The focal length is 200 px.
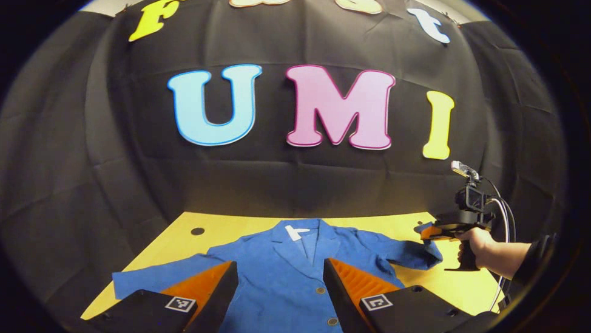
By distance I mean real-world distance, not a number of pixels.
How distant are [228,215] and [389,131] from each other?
2.333 ft

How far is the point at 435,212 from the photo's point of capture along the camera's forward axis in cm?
70.4

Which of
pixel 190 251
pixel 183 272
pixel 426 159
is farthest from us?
pixel 426 159

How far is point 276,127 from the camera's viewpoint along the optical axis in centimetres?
61.9

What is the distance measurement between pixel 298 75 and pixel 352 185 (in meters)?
0.458

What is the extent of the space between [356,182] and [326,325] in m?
0.522

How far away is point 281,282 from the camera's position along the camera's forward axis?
40.0 centimetres

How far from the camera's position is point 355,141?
606mm

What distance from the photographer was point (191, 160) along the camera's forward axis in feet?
2.183

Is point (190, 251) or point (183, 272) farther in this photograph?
point (190, 251)

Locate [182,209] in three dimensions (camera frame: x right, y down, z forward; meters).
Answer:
(-0.507, 0.213, 0.750)

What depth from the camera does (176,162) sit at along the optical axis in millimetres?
667

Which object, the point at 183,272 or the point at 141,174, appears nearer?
the point at 183,272

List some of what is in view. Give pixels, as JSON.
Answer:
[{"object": "dark sleeve", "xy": [533, 257]}]

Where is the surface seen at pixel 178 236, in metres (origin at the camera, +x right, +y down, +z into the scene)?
(-0.418, 0.281, 0.563)

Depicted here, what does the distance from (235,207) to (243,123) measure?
374mm

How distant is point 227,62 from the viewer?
1.755ft

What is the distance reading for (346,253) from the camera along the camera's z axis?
514mm
